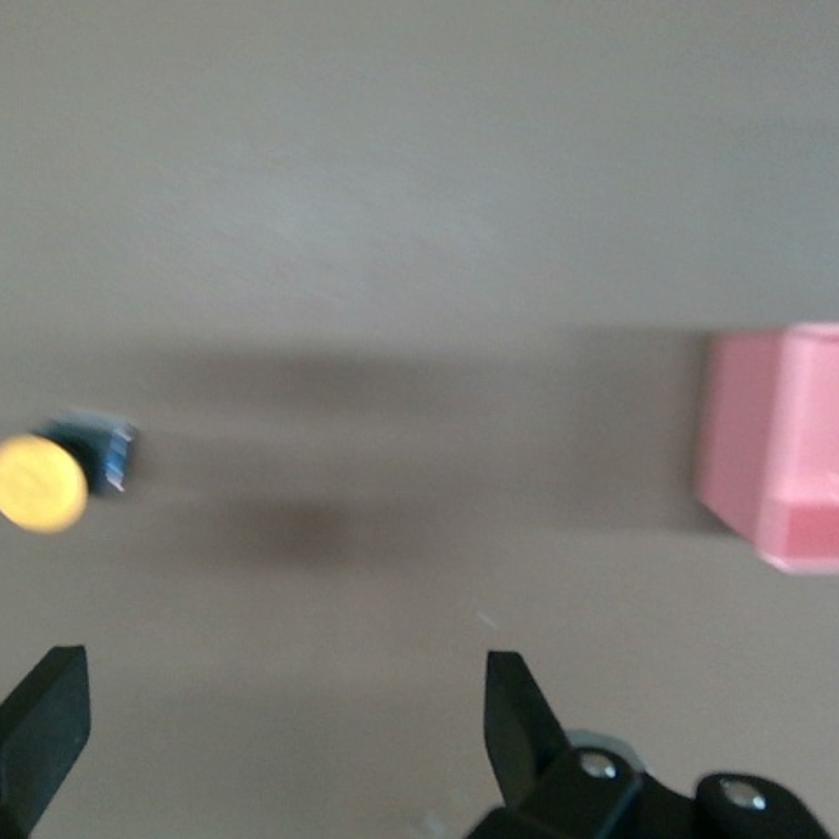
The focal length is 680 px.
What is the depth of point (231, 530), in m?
0.365
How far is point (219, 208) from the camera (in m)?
0.335
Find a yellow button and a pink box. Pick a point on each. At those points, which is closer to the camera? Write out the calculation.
Yellow button: pixel (37, 485), depth ≈ 27.9 cm
Pink box: pixel (810, 441), depth ≈ 36.2 cm
Depths: 27.9 < 36.2
Answer: yellow button
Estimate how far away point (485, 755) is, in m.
0.392
